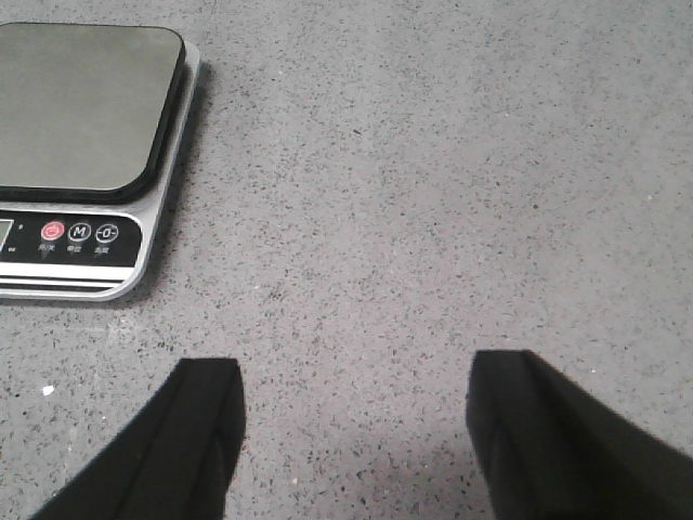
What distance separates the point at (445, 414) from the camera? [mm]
262 mm.
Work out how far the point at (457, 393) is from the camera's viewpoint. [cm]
26.8 cm.
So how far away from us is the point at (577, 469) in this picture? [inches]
3.0 in.
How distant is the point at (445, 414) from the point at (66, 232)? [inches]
8.7 in.
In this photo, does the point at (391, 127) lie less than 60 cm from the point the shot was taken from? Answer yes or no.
Yes.
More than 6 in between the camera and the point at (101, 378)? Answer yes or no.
Yes.
